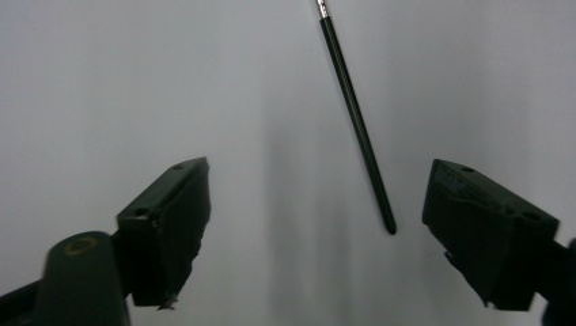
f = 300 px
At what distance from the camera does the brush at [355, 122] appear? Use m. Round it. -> In camera coordinates, the brush at [355, 122] has a depth of 0.15 metres.
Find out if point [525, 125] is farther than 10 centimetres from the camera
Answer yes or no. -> yes
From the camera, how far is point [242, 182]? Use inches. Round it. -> Relative to the camera, point [242, 182] sits at a depth of 6 inches.
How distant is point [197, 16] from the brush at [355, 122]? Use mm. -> The distance of the brush at [355, 122] from point [197, 16] is about 99 millimetres.
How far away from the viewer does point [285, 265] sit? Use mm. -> Seen from the camera, point [285, 265] lies at a depth of 157 millimetres.
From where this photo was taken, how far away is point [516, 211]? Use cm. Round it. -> Point [516, 211] sits 7 centimetres from the camera.
